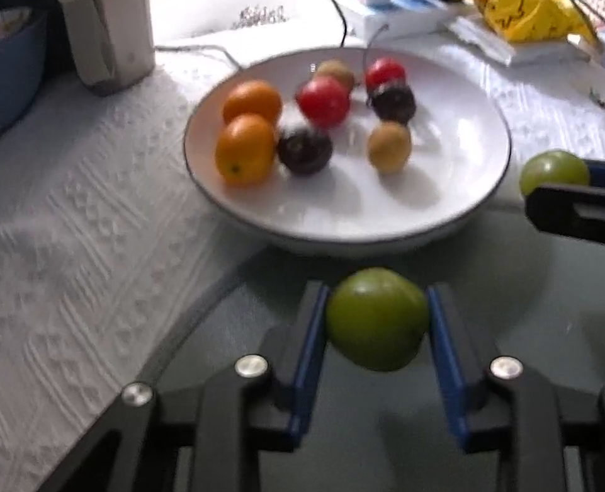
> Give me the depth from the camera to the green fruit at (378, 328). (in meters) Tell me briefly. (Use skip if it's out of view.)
That's 0.102 m.
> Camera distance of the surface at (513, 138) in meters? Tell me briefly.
The surface at (513, 138) sits about 0.222 m away.
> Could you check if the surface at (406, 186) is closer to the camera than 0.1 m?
No.
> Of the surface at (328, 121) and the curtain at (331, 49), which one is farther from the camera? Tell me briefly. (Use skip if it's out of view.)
skip
